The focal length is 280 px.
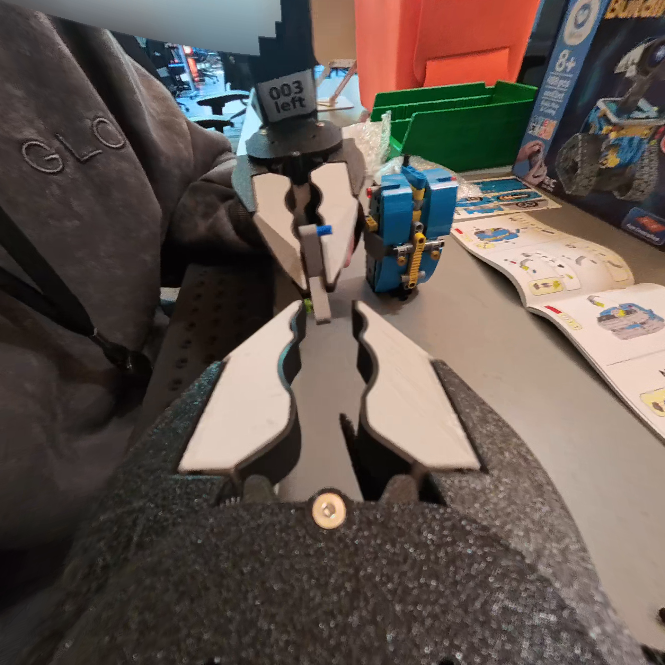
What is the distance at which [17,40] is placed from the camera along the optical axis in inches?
6.98

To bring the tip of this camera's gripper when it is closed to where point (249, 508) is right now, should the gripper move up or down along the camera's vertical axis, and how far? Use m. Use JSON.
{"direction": "down", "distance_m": 0.048}

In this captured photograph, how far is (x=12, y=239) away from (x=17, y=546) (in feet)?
0.562

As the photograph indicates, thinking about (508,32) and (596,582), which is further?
(508,32)

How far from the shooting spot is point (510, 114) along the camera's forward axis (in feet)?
1.555

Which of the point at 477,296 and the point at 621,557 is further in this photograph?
the point at 477,296

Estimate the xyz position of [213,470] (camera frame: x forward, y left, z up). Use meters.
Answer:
(0.062, 0.027, -0.031)

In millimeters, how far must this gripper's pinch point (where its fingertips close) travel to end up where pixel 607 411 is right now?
228

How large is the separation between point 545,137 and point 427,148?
0.576ft

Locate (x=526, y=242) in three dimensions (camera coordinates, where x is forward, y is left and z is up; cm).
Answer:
(35.1, -24.5, 11.3)

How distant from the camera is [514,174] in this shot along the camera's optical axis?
1.685 feet

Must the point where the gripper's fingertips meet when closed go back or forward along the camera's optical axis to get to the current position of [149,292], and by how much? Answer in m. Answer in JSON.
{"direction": "forward", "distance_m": 0.112}

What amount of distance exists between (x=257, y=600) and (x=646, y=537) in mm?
236

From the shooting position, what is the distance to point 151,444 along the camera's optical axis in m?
0.068

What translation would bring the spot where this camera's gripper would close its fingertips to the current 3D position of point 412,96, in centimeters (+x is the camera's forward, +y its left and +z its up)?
(44.5, -17.2, 48.9)

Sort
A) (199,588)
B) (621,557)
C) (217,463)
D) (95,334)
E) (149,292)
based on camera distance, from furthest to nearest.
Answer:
1. (149,292)
2. (95,334)
3. (621,557)
4. (217,463)
5. (199,588)

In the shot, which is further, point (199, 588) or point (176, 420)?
point (176, 420)

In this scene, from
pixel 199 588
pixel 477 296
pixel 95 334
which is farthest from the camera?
pixel 477 296

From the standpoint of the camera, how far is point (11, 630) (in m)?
0.162

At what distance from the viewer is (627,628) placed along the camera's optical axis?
5.36 inches

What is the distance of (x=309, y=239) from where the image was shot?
0.138 m

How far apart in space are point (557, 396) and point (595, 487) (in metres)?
0.065

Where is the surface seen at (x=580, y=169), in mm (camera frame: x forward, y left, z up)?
(402, -357, 235)

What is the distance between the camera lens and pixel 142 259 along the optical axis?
0.839 feet

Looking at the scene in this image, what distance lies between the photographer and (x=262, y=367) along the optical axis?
0.091 metres

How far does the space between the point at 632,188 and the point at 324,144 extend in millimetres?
413

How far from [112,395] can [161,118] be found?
29.3 centimetres
